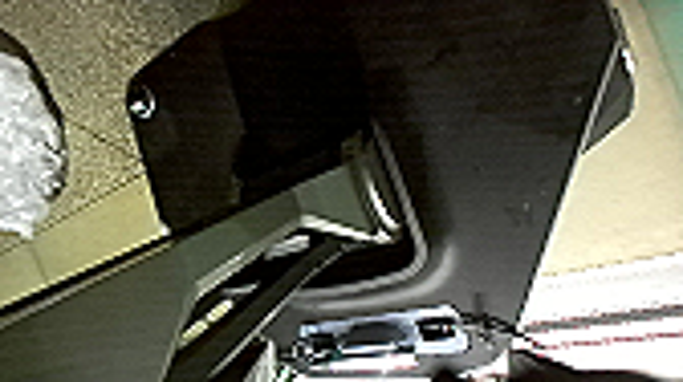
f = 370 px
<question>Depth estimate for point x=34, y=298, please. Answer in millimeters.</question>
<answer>161 millimeters</answer>
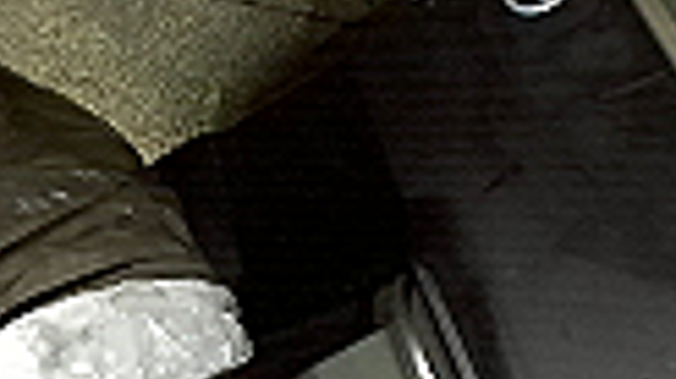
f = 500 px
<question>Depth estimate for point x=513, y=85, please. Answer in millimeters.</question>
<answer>404 millimeters</answer>
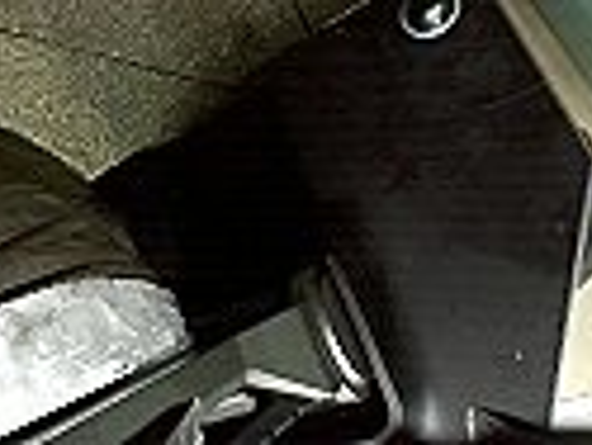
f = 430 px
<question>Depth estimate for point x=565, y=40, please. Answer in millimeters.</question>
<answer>569 millimeters</answer>
